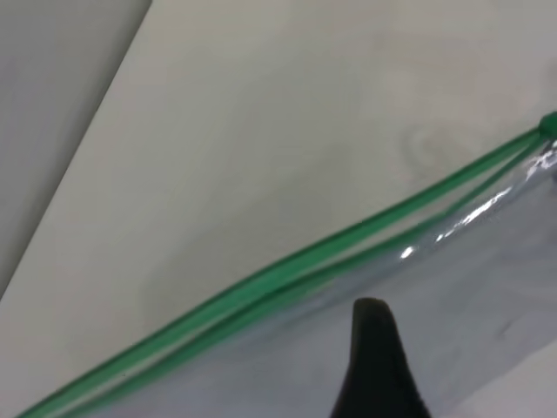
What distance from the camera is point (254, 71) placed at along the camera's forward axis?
0.50m

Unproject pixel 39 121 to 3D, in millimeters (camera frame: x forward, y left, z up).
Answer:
(509, 231, 89)

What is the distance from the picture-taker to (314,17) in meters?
0.50

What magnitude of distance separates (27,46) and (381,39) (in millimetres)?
319

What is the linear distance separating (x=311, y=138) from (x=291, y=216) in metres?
0.07

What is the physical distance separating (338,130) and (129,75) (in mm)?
208

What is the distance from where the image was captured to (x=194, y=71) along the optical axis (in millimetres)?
504

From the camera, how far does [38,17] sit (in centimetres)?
48.7

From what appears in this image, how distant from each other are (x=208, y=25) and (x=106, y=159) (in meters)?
0.16

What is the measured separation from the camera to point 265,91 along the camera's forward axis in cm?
48.7

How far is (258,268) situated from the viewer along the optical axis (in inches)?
16.86

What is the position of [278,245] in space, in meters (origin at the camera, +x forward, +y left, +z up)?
(0.435, 0.005, -0.024)

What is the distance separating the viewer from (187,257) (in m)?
0.44

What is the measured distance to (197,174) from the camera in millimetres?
466

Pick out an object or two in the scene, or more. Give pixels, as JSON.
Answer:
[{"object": "green zipper", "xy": [287, 271]}, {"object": "small slider", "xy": [548, 123]}]
